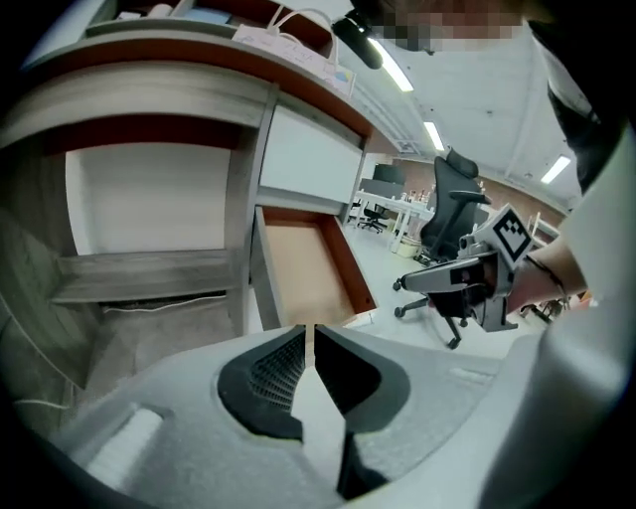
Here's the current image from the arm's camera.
Input: From the camera's point of view, is the drawer at (309, 263) or the point at (216, 299) farther away?
Output: The point at (216, 299)
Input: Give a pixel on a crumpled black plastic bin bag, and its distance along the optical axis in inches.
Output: Crumpled black plastic bin bag not visible
